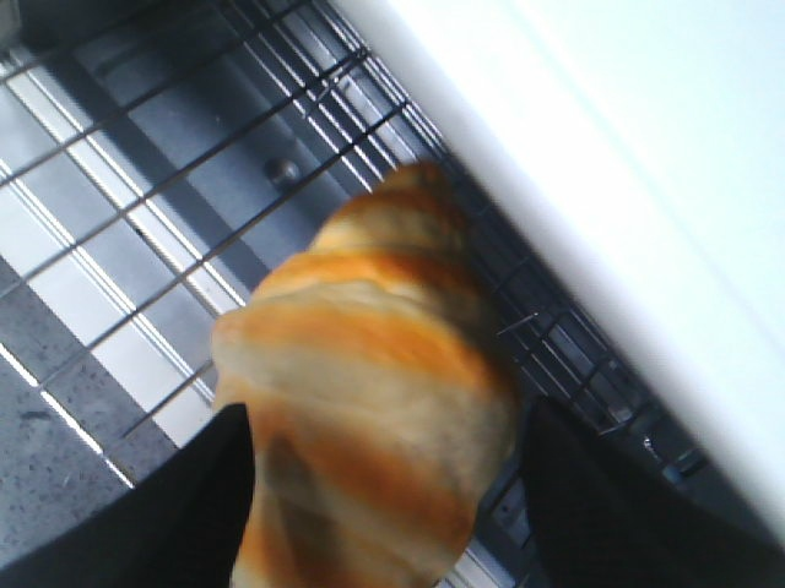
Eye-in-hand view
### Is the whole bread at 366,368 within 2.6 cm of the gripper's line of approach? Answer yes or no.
Yes.

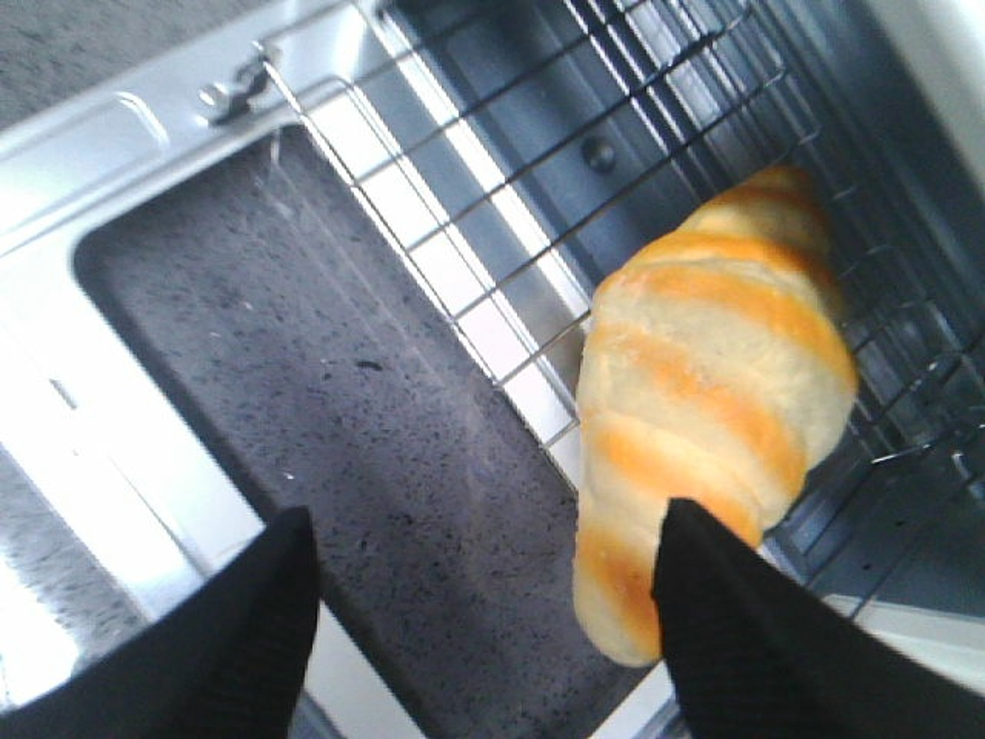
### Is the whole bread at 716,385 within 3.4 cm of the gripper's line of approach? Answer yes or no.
No.

